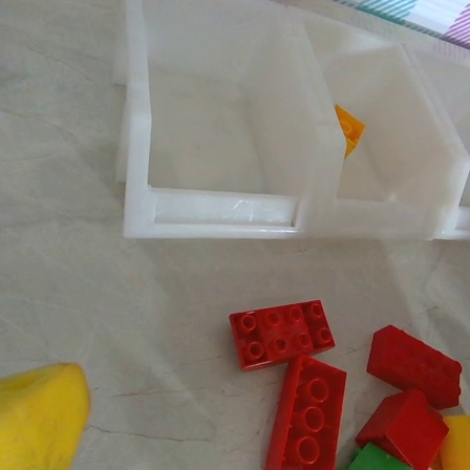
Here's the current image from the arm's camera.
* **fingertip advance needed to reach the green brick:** 0.081 m.
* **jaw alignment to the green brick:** Right by 0.046 m, then down by 0.147 m.
